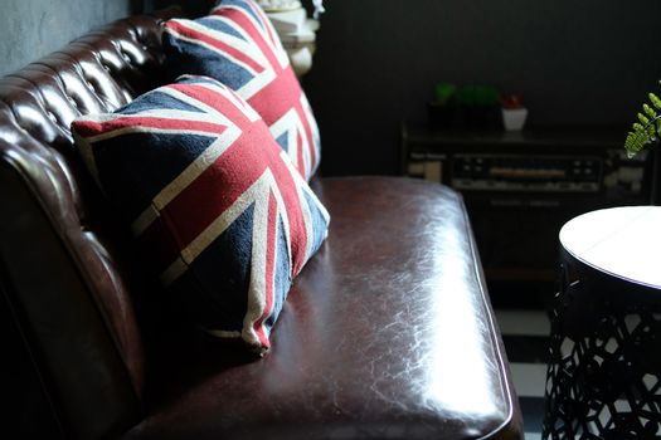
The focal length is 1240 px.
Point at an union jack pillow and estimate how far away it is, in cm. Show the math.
Pixel: (208, 200)
Opposite edges: (135, 99), (281, 306)
Apparent span = √((281 − 135)² + (306 − 99)²) = 253 px
True span ≈ 41.0 cm
Distance from the camera = focal length × true span / apparent span = 1240 × 41.0 / 253 = 200.9 cm
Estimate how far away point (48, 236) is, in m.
1.813
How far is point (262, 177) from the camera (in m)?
2.123
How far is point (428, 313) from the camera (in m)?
2.170
